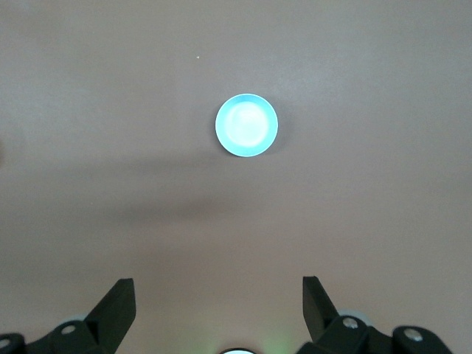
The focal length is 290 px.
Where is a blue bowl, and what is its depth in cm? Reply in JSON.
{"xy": [246, 125], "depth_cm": 58.2}
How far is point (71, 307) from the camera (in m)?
0.70
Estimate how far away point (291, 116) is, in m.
0.58
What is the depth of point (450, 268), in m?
0.65
